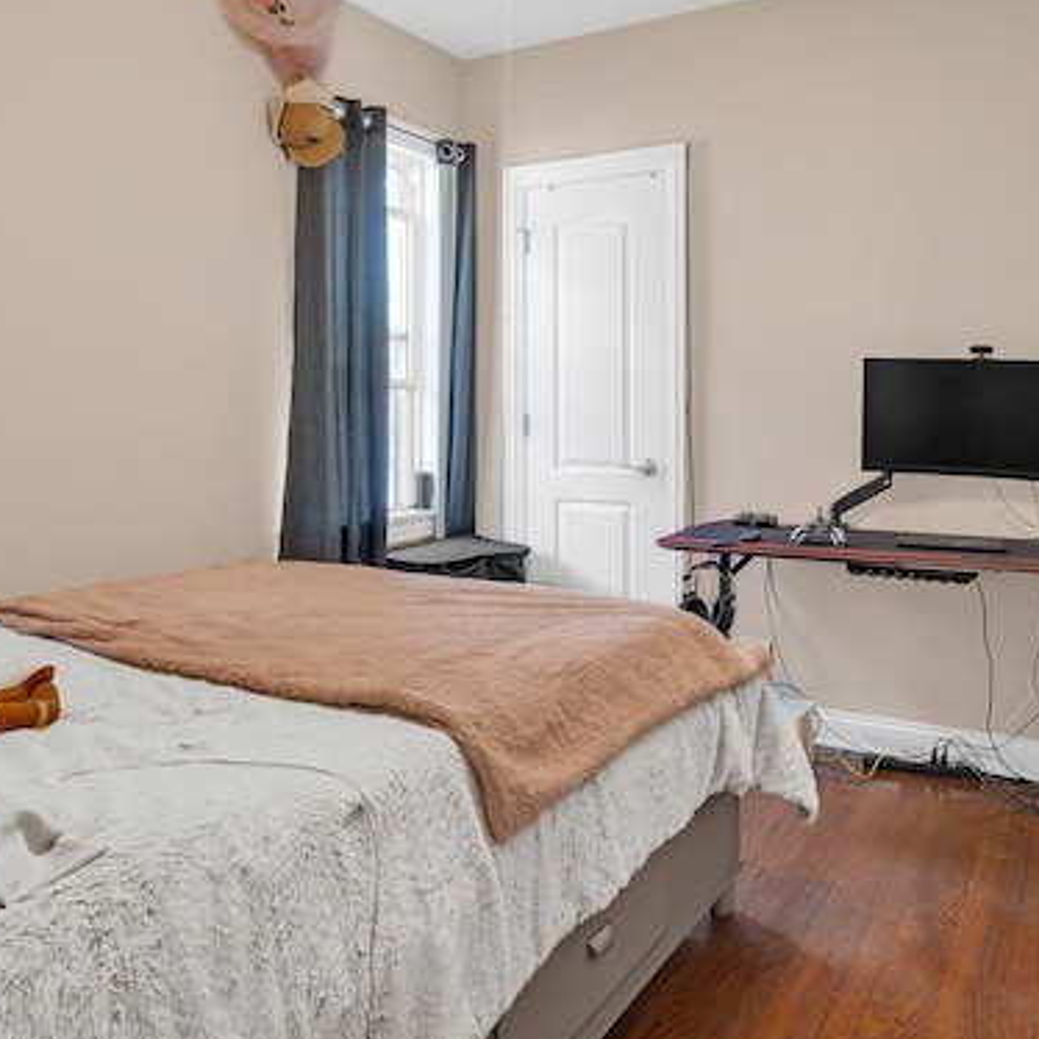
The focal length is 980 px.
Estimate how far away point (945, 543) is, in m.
3.068
